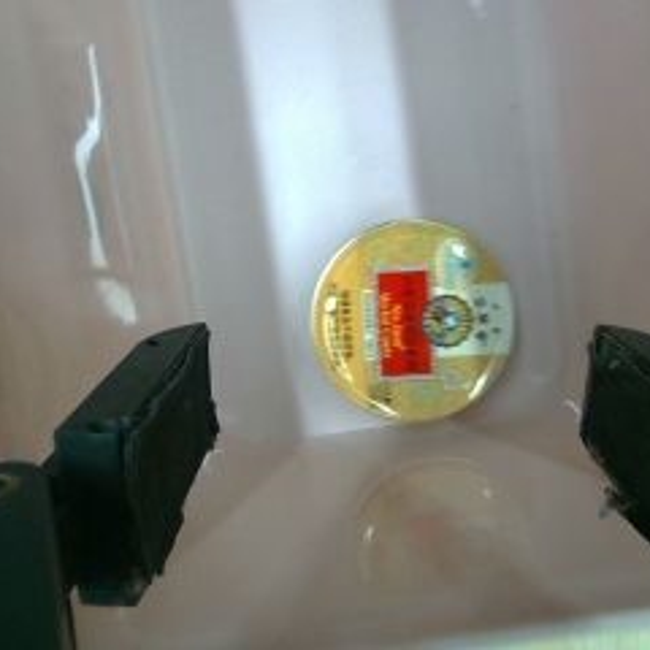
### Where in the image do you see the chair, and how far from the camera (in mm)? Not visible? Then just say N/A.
N/A

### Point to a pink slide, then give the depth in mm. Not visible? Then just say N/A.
N/A

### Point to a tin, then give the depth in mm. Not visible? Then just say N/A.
(415, 320), 203 mm

